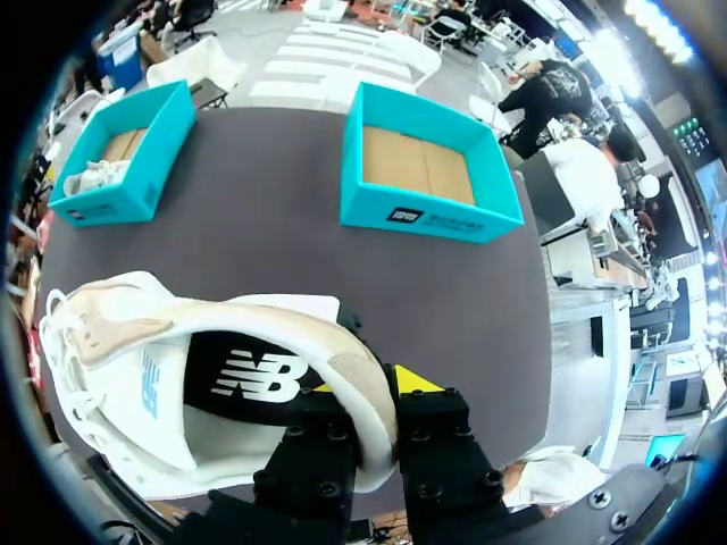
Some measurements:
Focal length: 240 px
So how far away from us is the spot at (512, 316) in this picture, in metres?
0.568
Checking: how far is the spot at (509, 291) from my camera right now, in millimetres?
581
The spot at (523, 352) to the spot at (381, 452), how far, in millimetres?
649
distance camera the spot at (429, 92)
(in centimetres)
195.3
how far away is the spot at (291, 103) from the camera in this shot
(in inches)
53.4
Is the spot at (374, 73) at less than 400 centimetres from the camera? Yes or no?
yes
